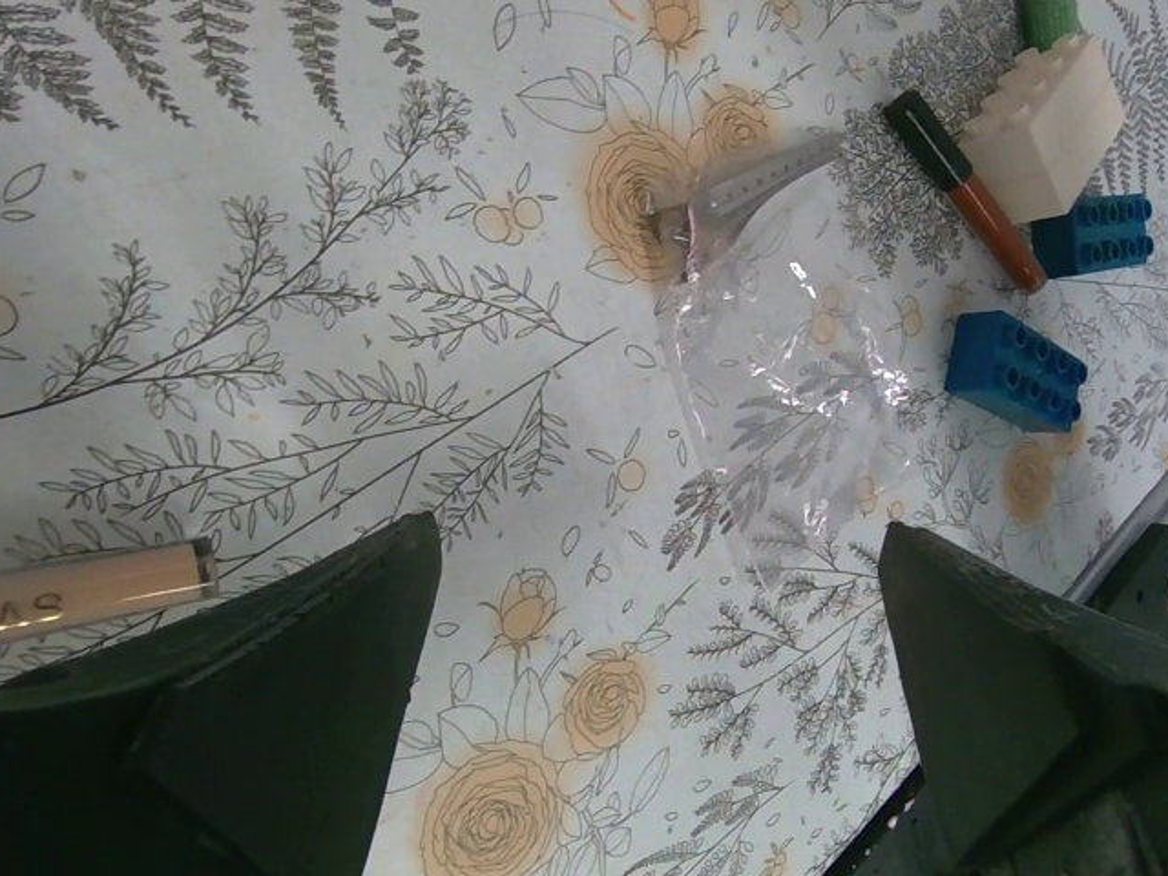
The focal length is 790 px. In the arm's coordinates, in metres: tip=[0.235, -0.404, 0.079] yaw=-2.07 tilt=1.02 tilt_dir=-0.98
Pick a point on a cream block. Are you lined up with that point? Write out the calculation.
Cream block: pixel (1042, 126)
Where the gripper would land if lowered straight down: (507, 516)
Error right in the picture ≈ 0.192 m
Error up in the picture ≈ 0.134 m
Picture right, in the arm's axes = (cos(yaw), sin(yaw)) = (cos(-2.07), sin(-2.07)) = (-0.479, -0.878)
Picture up, in the arm's axes = (-sin(yaw), cos(yaw)) = (0.878, -0.479)
Move = error right × picture right + error up × picture up = 0.192 × (-0.479, -0.878) + 0.134 × (0.878, -0.479) = (0.026, -0.233) m
Goal = tip + move = (0.235, -0.404) + (0.026, -0.233) = (0.261, -0.637) m
Length of the move = √(0.026² + (-0.233)²) = 0.234 m
Lined up (within 0.02 m)? 0.234 ≥ 0.02, so no
